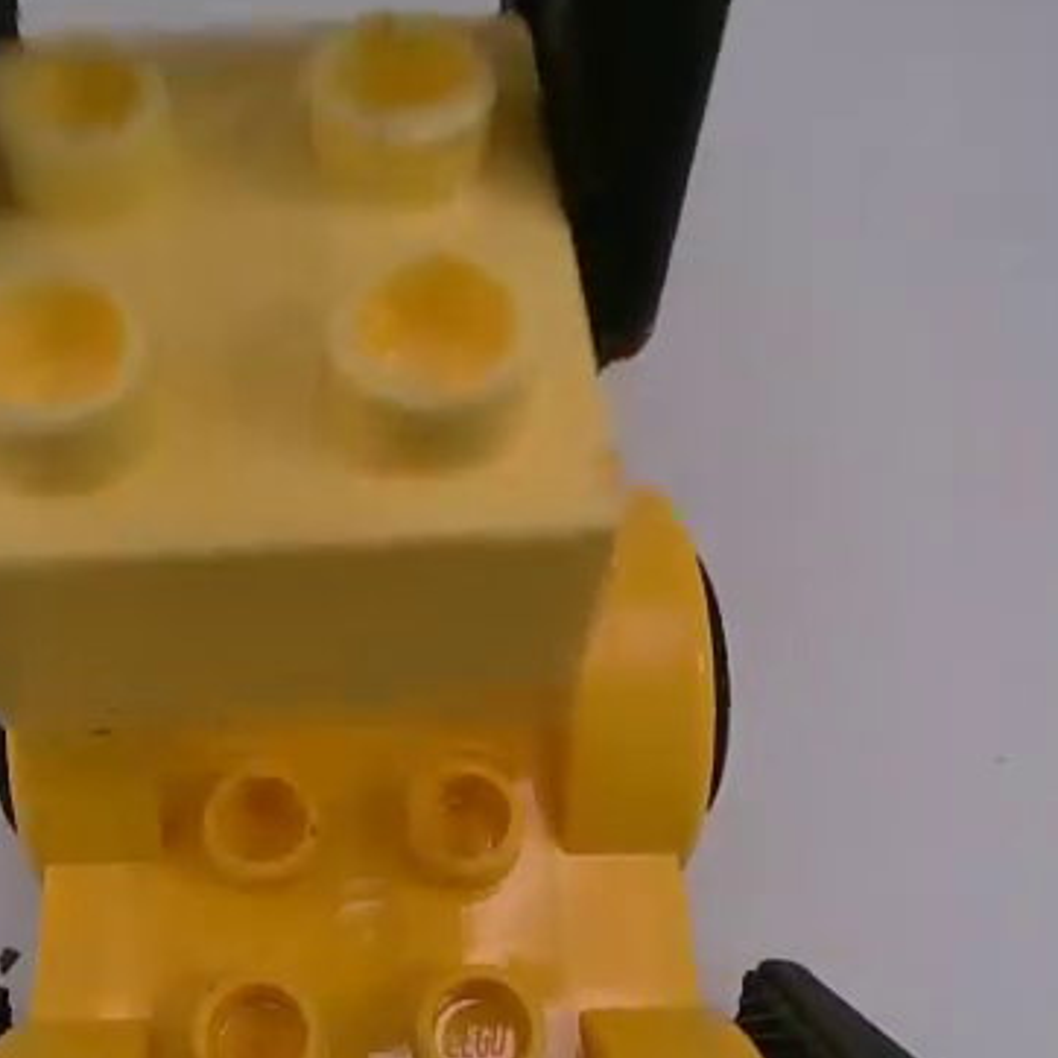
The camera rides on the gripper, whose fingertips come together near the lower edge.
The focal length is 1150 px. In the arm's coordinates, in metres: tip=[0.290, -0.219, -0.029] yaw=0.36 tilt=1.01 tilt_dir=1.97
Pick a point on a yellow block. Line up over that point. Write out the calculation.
Yellow block: at (249, 445)
Spot straight below the gripper: (376, 1038)
Error right in the image ~ -0.003 m
Error up in the image ~ 0.016 m
Image right, in the arm's axes = (cos(yaw), sin(yaw)) = (cos(0.36), sin(0.36)) = (0.936, 0.352)
Image up, in the arm's axes = (-sin(yaw), cos(yaw)) = (-0.352, 0.936)
Move = error right * image right + error up * image up = -0.003 * (0.936, 0.352) + 0.016 * (-0.352, 0.936) = (-0.008, 0.014) m
New position = tip + move = (0.290, -0.219) + (-0.008, 0.014) = (0.282, -0.205) m
Length of the move = sqrt((-0.008)**2 + 0.014**2) = 0.016 m
Lined up before moving (within 0.02 m)? 0.016 < 0.02, so yes
